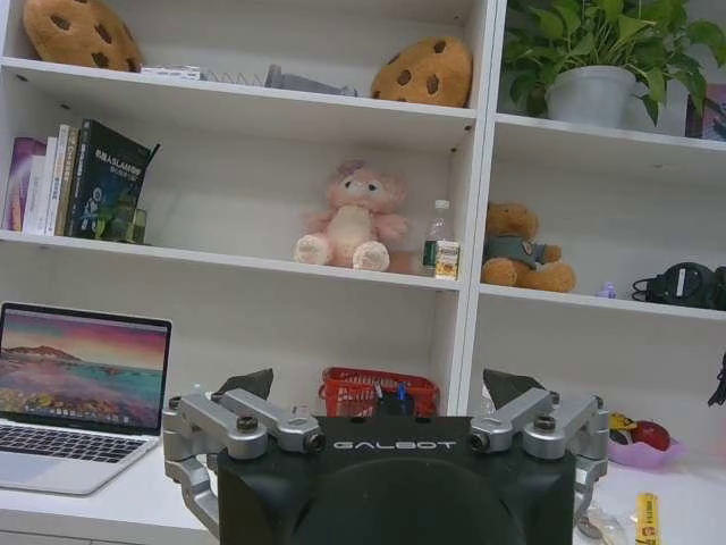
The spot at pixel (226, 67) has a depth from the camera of 1111 mm.
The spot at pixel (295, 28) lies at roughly 1113 mm from the camera.
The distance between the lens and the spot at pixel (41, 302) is 1064 mm.
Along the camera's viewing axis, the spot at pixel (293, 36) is 1113 mm out.
